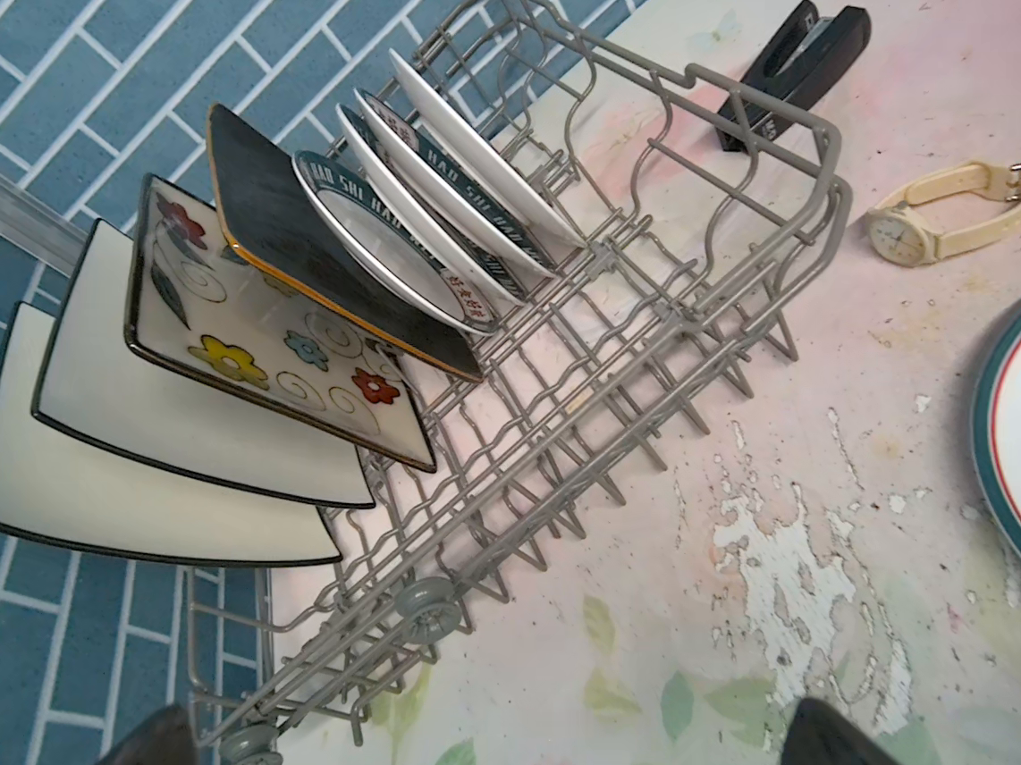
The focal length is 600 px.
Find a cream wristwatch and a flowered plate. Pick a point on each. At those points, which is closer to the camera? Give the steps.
Cream wristwatch: at (904, 239), depth ≈ 30.3 cm
Flowered plate: at (218, 321), depth ≈ 35.7 cm
Depths: 30.3 < 35.7
Closer: cream wristwatch
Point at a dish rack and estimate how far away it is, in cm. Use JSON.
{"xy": [707, 228], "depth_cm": 38.4}
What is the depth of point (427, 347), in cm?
39.1
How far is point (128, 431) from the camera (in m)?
0.351
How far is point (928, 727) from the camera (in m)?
0.227
